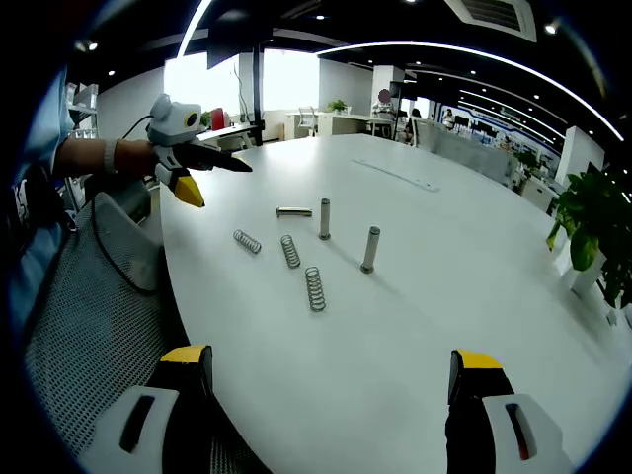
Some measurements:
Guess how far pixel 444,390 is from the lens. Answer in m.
That's 0.13 metres.
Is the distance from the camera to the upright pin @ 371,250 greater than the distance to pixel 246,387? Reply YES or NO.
YES
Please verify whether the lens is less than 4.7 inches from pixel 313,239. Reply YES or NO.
NO
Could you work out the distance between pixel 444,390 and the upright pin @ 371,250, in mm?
That's roughly 168 millimetres.
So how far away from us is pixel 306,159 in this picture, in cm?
Roughly 61 centimetres.
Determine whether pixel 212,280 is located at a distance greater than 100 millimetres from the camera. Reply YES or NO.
YES
